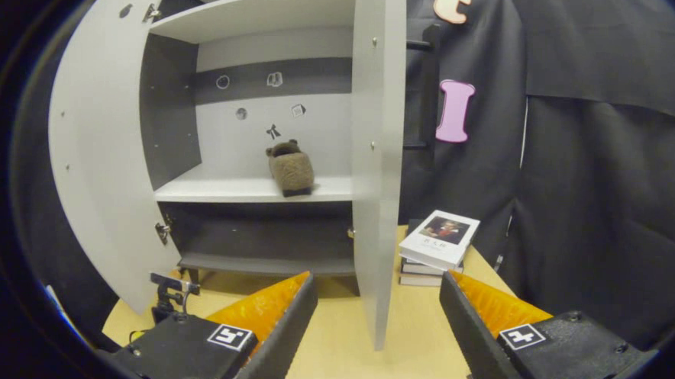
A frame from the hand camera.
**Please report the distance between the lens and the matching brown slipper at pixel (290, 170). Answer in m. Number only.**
0.416

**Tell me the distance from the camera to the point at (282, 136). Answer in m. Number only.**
0.679

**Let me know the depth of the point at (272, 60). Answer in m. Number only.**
0.589

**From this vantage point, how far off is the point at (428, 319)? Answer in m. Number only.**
0.446

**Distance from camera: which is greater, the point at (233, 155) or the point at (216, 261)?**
point at (233, 155)

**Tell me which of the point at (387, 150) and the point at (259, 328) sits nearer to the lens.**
point at (259, 328)

